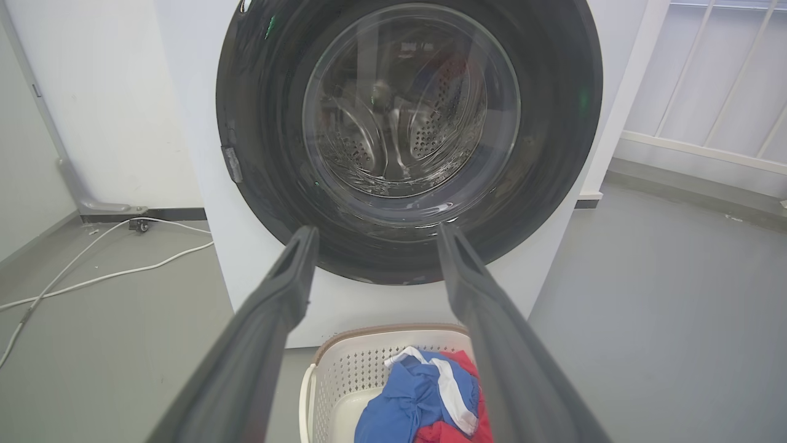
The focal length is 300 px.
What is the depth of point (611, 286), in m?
0.866
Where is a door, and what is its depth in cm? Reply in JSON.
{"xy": [375, 231], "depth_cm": 48.5}
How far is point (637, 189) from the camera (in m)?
1.448
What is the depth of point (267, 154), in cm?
39.2
